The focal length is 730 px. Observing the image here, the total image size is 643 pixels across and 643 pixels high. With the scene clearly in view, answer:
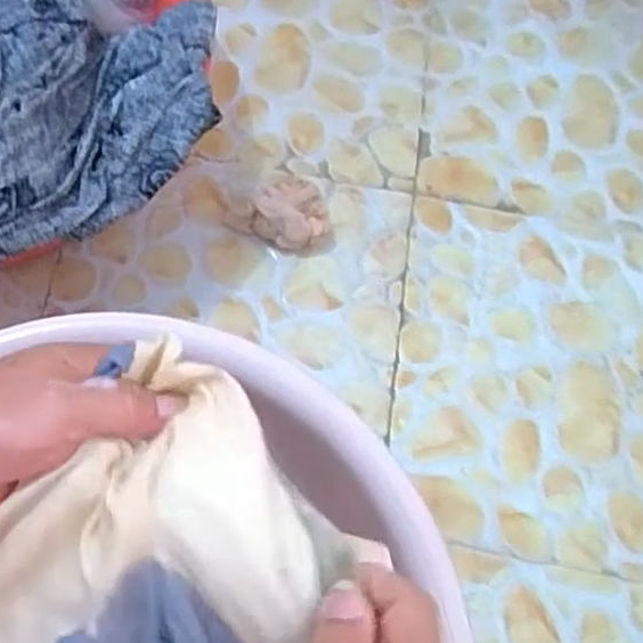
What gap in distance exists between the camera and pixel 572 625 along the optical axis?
1.852 feet

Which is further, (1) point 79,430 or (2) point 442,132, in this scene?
(2) point 442,132

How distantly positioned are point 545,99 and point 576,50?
6.7 cm

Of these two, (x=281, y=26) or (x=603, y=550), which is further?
(x=281, y=26)

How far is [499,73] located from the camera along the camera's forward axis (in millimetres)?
720

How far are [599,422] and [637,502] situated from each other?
6.4 centimetres

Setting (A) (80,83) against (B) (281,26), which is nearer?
(A) (80,83)

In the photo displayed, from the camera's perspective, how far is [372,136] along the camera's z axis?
678mm

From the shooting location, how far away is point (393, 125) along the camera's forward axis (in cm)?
68.5

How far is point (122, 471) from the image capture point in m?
0.299

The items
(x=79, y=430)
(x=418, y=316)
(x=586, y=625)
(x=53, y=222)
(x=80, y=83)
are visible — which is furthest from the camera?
(x=418, y=316)

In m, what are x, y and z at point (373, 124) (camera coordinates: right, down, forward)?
(0.045, -0.181, 0.680)

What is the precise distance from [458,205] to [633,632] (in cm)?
35.4

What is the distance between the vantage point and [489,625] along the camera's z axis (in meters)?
0.558

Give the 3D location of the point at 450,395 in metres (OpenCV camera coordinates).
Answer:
(0.101, 0.059, 0.610)

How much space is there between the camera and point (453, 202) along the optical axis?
26.20 inches

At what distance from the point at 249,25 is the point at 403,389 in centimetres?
37.8

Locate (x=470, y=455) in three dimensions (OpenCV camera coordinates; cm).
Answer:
(11.3, 10.4, 59.7)

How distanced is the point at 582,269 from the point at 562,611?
0.275 m

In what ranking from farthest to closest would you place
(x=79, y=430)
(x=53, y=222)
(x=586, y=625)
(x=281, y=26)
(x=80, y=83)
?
(x=281, y=26), (x=586, y=625), (x=80, y=83), (x=53, y=222), (x=79, y=430)

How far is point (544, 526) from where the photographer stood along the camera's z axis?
1.931 feet

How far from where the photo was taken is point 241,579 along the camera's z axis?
0.299 metres

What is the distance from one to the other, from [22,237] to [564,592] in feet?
1.511
